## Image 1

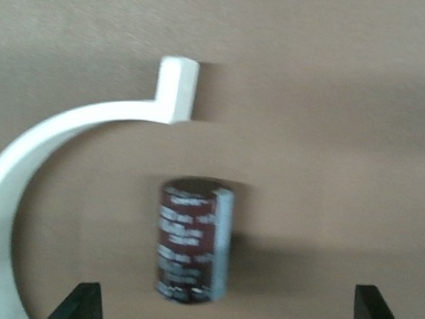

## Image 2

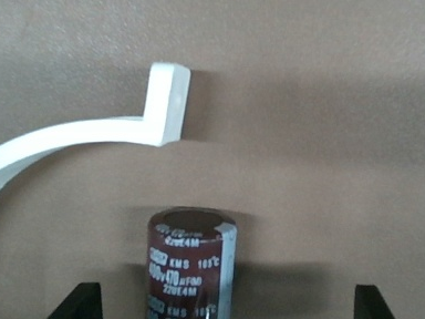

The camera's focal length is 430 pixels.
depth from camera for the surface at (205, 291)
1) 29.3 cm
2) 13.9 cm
2

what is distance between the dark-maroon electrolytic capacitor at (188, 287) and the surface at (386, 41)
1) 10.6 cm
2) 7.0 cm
1

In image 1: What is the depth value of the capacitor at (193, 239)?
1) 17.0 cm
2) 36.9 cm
1

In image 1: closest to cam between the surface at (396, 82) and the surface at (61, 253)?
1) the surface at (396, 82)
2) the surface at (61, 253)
1

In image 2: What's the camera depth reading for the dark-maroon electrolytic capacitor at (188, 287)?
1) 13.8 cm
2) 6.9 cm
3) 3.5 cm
1

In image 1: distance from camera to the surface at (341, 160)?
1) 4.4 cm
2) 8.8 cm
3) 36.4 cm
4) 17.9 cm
4

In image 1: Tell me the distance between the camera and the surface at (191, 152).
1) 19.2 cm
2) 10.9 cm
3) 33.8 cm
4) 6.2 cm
1

